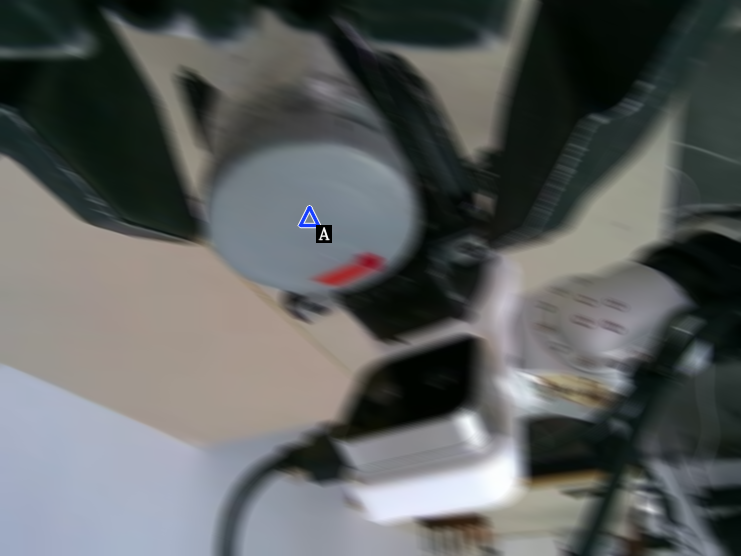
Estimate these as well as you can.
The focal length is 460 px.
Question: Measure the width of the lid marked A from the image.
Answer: 0.045 metres

